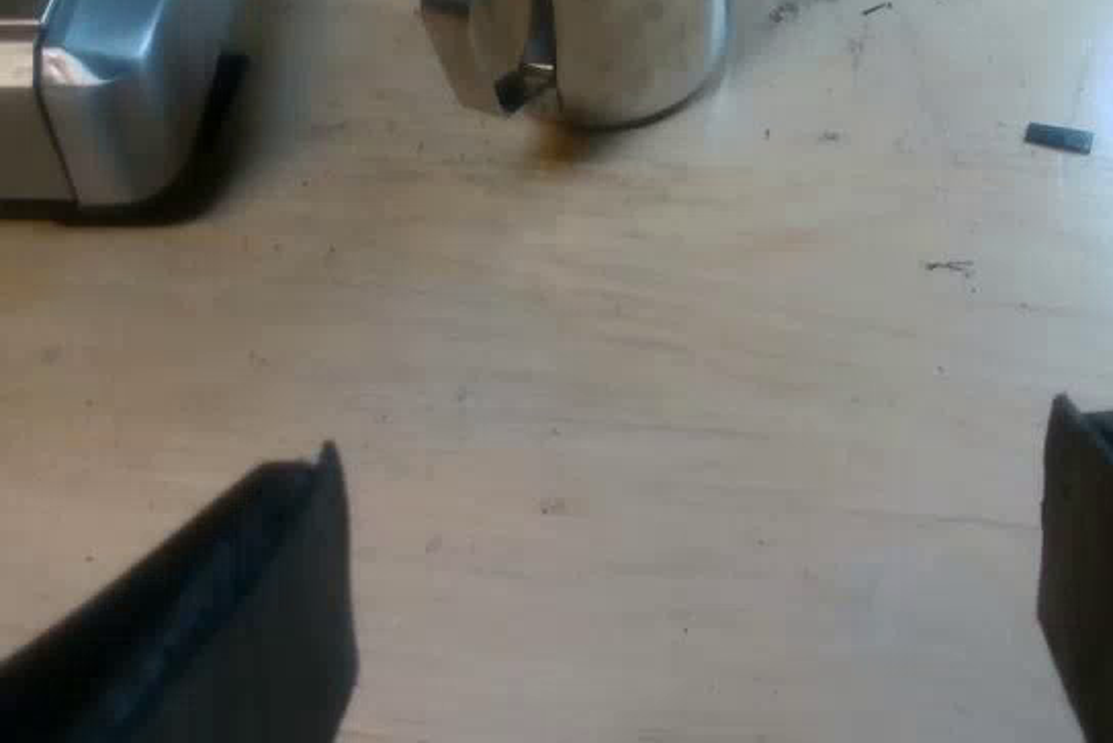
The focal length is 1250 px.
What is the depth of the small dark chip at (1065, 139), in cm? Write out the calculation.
Actual size ≈ 1.8 cm
Opposite edges: (1023, 133), (1090, 143)
Size in the image = √((1090 - 1023)² + (143 - 133)²) = 68 px
Distance from the camera = focal length · actual size / size in the image = 1250 · 1.8 / 68 = 33.1 cm
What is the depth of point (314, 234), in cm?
33.3
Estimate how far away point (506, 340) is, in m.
0.311
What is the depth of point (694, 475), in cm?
28.9
